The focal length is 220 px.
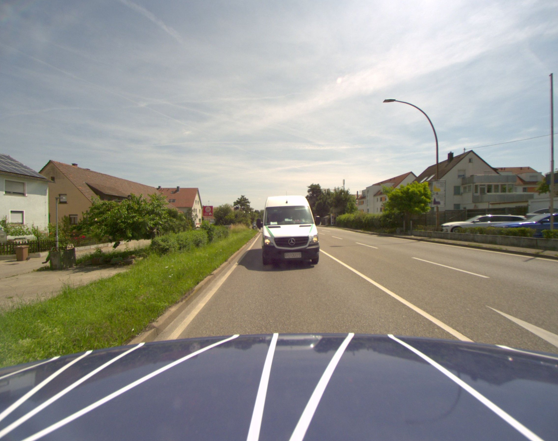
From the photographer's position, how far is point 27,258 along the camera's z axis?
13904mm

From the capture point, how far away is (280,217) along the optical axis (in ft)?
31.5

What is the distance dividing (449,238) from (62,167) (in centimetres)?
4365

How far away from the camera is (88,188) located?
30866 millimetres

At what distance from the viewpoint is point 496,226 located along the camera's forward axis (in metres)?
12.6

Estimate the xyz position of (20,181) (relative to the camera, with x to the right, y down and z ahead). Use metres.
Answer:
(-24.77, -3.73, 21.02)

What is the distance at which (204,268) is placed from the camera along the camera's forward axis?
706 centimetres

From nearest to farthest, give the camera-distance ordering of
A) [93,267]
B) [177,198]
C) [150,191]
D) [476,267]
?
[476,267], [93,267], [150,191], [177,198]

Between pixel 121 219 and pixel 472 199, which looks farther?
pixel 472 199

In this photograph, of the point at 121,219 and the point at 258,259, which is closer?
the point at 258,259

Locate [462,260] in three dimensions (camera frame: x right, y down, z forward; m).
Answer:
(6.81, 1.48, 8.36)

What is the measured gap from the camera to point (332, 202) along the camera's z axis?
55080 mm

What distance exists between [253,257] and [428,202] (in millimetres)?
16342

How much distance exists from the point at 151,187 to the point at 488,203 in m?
62.2

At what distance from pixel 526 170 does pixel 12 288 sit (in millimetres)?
90000

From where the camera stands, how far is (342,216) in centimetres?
4533

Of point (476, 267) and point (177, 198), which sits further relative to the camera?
point (177, 198)

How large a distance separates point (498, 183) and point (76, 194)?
58.8m

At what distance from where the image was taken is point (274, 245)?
7014mm

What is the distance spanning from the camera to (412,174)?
2238 inches

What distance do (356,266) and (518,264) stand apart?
5420 mm

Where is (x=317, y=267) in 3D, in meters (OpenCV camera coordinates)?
(1.31, 1.63, 7.69)

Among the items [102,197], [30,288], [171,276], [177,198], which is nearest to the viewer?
[171,276]
